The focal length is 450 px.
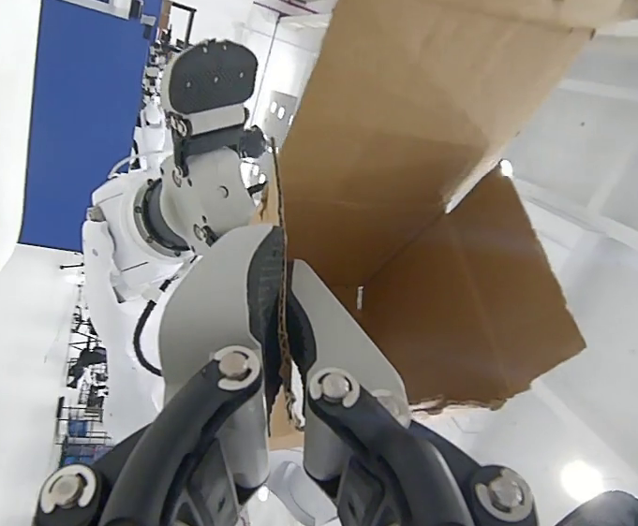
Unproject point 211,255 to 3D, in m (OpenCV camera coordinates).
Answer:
(-0.028, -0.002, 0.117)

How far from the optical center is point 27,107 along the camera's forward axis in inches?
21.49

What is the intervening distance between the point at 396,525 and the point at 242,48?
0.256 meters

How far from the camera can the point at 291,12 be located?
313.84 inches

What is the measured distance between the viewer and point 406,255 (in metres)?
0.221

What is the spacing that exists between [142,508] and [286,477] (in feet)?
2.102

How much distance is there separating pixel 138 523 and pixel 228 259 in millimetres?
67

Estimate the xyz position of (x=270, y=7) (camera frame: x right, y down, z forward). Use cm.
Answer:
(-83.8, -444.4, 769.3)

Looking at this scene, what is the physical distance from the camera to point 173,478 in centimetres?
6.9

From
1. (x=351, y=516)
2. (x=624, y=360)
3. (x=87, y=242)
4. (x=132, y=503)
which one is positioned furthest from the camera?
(x=624, y=360)

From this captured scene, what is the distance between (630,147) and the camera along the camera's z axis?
495.9 cm

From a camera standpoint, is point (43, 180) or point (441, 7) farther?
point (43, 180)

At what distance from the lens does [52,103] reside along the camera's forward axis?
963 millimetres

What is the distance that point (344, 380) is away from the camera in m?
0.089

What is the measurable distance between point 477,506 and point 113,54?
3.736 ft

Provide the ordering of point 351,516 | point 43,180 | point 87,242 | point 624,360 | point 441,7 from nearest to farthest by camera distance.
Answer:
point 351,516
point 441,7
point 87,242
point 43,180
point 624,360

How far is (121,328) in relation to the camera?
424 millimetres

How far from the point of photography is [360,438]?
7.9 centimetres

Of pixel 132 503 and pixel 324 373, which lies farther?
pixel 324 373

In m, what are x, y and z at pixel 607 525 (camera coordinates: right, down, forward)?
(0.346, 0.314, 0.535)

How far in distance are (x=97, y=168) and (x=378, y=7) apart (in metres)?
1.124

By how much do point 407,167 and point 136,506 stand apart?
140 mm

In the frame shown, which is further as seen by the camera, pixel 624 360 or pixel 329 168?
pixel 624 360
